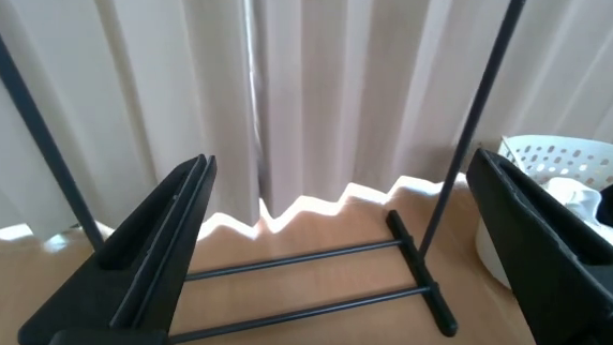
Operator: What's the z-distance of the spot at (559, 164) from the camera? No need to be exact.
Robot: roughly 100 cm
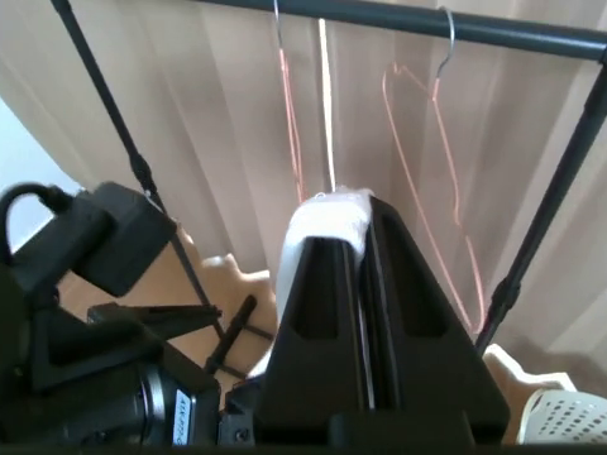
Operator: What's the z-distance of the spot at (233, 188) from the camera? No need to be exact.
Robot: roughly 121 cm
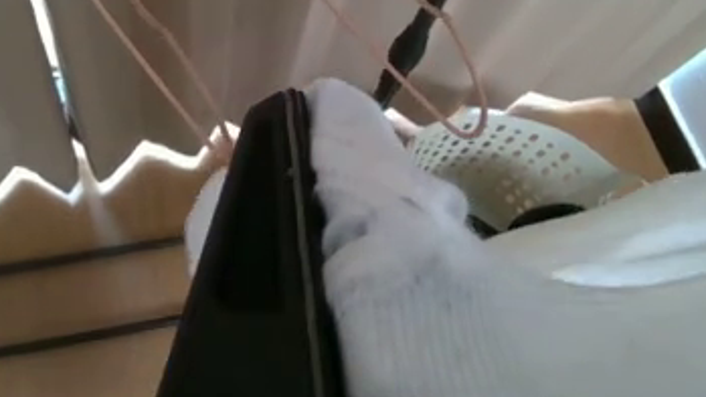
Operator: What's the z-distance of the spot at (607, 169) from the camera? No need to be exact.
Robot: roughly 130 cm
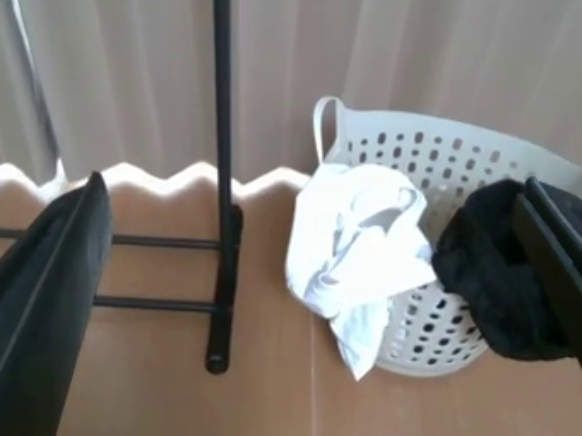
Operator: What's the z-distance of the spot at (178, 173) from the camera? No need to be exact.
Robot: roughly 130 cm
